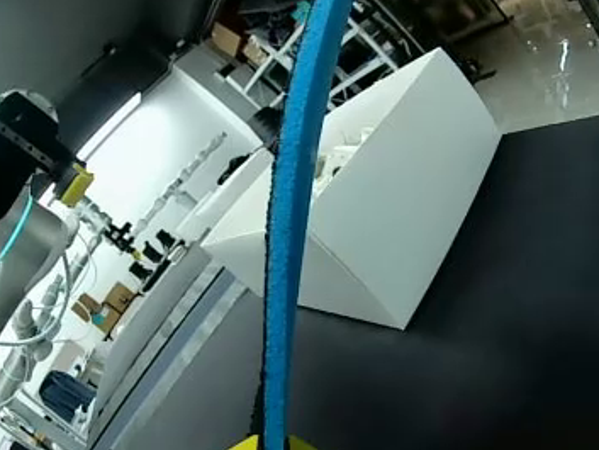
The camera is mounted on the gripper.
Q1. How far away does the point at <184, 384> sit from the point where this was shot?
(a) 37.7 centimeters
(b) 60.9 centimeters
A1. (b)

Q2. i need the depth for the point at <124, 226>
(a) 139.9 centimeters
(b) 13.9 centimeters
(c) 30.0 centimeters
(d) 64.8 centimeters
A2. (a)

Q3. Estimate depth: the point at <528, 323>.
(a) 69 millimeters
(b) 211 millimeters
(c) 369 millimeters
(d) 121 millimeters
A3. (b)

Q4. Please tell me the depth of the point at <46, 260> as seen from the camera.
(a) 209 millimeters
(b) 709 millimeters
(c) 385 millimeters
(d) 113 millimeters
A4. (c)

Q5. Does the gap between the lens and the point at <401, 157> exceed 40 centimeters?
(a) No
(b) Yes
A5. (a)

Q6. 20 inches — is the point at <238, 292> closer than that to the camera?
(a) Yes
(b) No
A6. (b)

